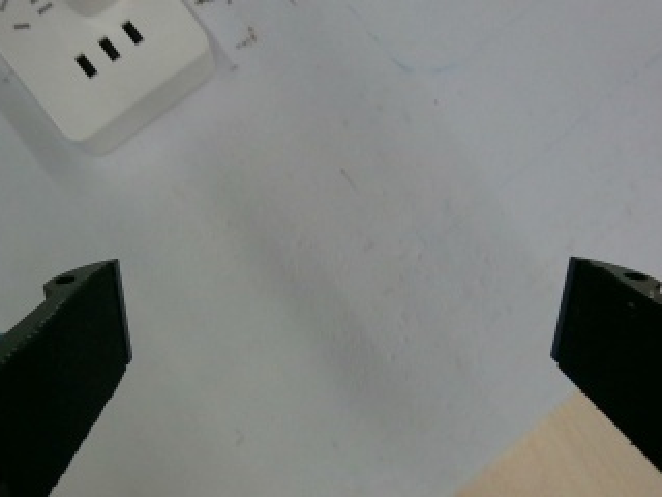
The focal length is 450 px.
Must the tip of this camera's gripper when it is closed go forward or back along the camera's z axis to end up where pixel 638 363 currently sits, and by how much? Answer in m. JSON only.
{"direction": "back", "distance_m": 0.033}

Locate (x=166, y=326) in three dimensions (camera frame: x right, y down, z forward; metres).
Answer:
(-0.090, 0.042, 0.239)

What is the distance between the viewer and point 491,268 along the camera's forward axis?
0.269m

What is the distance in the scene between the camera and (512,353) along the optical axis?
0.883 feet

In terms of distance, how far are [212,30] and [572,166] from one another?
0.224 meters

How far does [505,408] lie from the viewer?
268mm

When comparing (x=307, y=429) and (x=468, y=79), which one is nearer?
(x=307, y=429)

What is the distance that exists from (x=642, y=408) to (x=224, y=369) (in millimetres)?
202

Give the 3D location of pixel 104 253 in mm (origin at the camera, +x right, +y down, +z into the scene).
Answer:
(-124, 3, 235)

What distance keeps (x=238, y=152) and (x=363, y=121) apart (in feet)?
0.239

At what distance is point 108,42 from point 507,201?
9.15 inches

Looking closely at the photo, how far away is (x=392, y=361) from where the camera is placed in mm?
258

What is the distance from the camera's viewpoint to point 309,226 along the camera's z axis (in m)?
0.253

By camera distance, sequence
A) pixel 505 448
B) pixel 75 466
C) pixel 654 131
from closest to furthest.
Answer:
pixel 75 466
pixel 505 448
pixel 654 131

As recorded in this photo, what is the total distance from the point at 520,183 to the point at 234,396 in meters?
0.204

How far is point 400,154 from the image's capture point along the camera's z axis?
26.2cm

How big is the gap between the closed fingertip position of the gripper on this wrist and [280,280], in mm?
140

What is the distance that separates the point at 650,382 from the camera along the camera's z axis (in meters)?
0.078

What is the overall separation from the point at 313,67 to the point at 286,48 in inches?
0.73

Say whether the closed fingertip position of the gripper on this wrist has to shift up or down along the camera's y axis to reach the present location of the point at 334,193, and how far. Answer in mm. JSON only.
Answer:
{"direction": "up", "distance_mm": 37}

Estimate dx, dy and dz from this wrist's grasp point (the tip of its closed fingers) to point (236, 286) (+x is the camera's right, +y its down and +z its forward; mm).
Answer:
(-51, 15, 133)

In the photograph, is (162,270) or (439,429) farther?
(439,429)

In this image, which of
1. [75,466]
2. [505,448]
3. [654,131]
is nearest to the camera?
[75,466]

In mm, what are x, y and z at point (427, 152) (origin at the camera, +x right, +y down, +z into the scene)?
(55, -56, 265)

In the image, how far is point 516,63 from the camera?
0.275 metres

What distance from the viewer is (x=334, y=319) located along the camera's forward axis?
0.832 feet

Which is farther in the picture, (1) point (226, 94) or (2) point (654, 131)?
(2) point (654, 131)
